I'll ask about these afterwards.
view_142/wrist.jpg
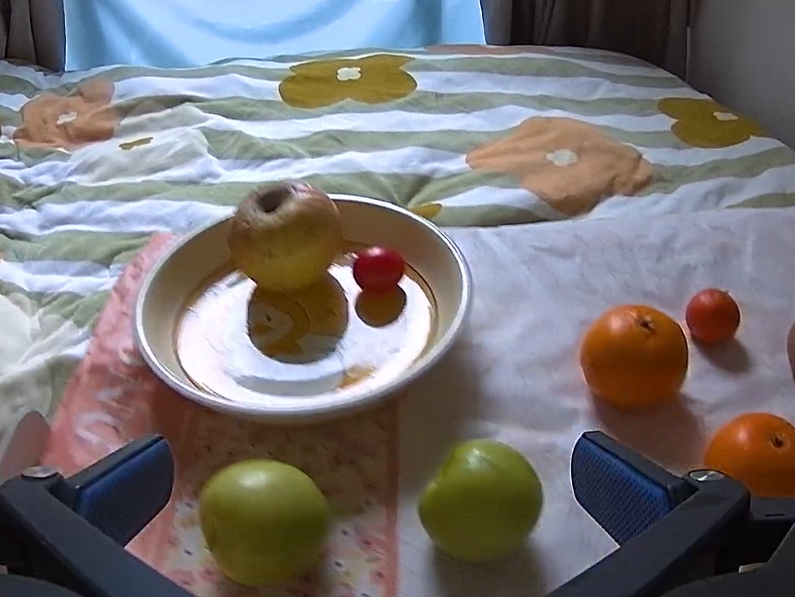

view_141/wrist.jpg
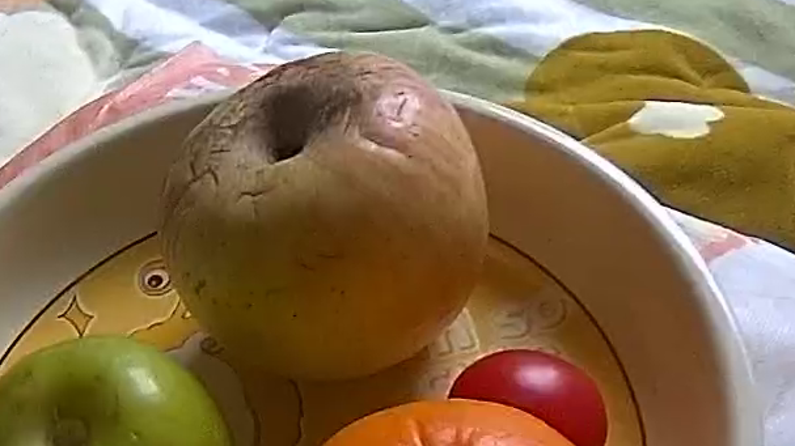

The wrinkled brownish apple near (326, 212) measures 6.8 centimetres across.
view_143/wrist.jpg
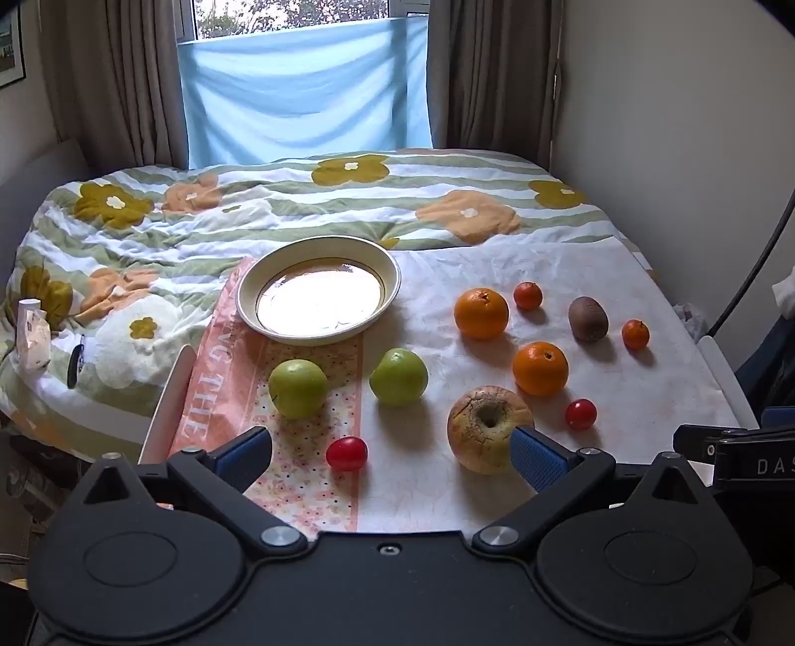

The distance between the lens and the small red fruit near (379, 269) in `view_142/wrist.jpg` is 38.6 centimetres.
